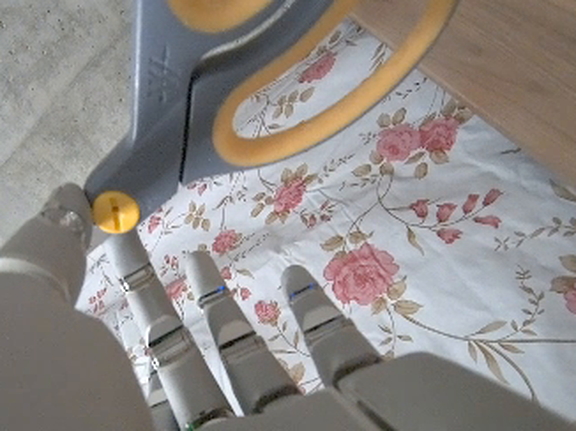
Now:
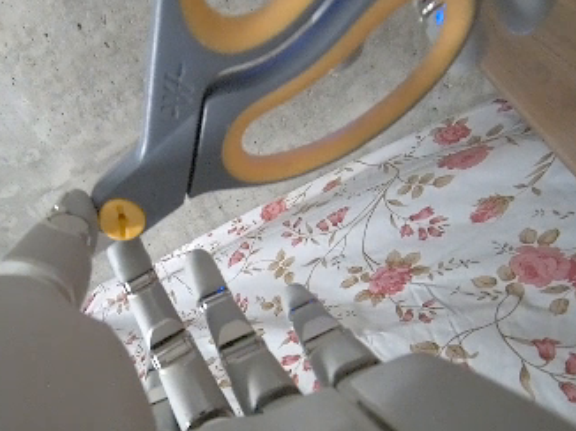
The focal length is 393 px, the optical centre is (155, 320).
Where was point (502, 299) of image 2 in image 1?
[378, 180]
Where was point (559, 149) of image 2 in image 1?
[385, 40]
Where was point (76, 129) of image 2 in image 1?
out of view
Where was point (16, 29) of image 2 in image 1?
out of view
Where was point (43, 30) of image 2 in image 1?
out of view
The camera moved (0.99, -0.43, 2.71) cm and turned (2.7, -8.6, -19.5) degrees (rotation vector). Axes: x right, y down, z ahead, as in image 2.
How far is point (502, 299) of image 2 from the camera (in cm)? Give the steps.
In image 1: (378, 180)
Lens distortion: small, but non-square pixels can throw off triangulation
Estimated depth ≈ 47.7 cm
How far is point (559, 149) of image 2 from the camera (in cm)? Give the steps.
In image 1: (385, 40)
Lens distortion: small, but non-square pixels can throw off triangulation
Estimated depth ≈ 49.2 cm
